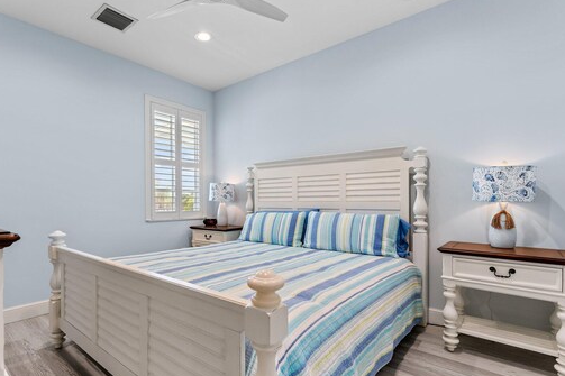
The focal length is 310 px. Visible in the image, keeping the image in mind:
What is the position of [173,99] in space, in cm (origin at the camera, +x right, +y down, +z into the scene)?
(-147, -118, 405)

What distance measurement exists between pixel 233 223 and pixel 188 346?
3111mm

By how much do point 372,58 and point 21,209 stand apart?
12.0 ft

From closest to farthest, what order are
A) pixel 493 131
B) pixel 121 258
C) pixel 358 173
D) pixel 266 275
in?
pixel 266 275 < pixel 121 258 < pixel 493 131 < pixel 358 173

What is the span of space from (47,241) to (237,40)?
279 centimetres

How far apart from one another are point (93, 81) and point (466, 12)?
3.63 meters

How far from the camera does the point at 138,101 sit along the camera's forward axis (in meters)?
3.65

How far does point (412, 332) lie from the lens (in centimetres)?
262

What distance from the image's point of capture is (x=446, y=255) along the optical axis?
2356 mm

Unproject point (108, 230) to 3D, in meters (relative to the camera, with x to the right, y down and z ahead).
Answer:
(-1.96, 0.48, 3.29)

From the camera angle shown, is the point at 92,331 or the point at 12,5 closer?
the point at 92,331

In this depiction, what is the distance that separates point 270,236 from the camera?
3196mm

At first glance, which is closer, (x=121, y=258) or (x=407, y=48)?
(x=121, y=258)

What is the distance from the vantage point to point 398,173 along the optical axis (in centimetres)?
293

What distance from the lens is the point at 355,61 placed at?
132 inches

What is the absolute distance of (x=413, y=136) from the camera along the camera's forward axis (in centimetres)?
299

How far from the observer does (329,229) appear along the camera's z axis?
2.88m

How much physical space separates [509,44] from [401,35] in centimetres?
86

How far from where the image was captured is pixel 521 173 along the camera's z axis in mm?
2209

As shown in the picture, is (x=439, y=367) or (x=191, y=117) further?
(x=191, y=117)

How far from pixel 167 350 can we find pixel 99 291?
0.75 meters

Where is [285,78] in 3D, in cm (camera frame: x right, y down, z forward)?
(2, -134, 387)

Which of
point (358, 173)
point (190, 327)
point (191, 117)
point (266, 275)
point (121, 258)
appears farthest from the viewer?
point (191, 117)
